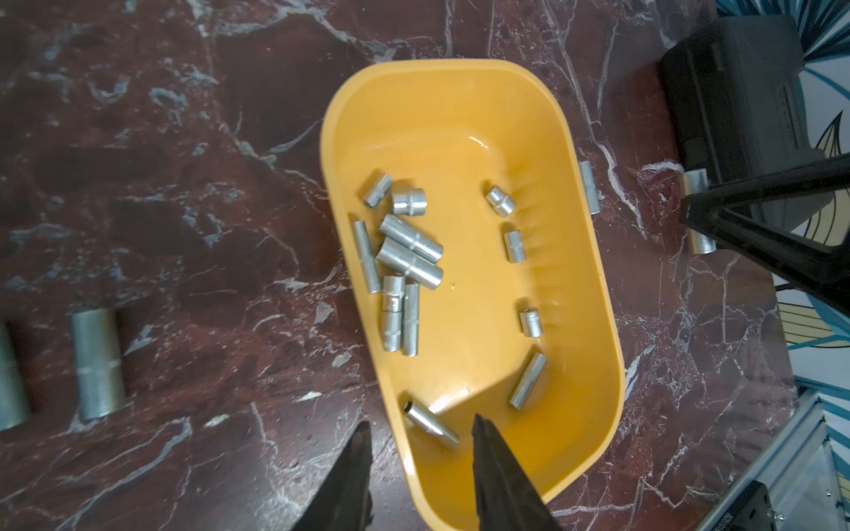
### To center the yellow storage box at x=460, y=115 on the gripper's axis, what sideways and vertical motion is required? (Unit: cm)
right: 2.6 cm, up: 8.1 cm

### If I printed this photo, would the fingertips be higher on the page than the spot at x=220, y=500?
yes

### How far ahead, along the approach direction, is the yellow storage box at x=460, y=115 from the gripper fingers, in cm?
roughly 17.8 cm

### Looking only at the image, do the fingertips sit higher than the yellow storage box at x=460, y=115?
no

